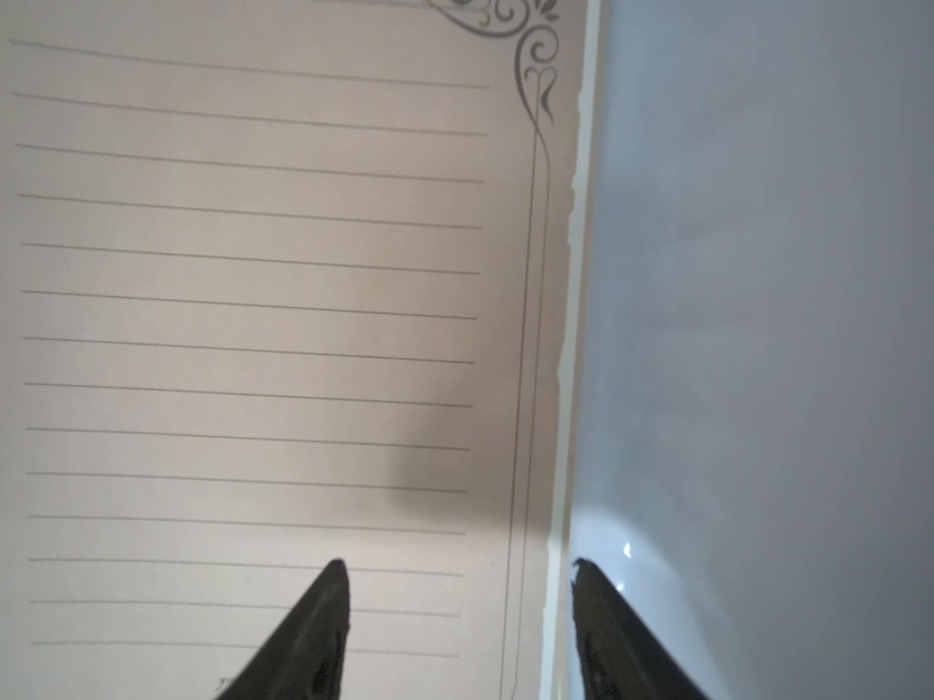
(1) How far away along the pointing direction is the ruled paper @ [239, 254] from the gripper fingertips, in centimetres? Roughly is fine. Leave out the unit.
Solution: 5
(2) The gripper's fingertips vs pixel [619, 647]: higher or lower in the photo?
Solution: higher
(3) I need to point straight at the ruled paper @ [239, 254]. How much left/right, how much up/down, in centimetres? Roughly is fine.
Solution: 6 left / 6 up
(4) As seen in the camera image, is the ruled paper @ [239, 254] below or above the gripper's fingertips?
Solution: above
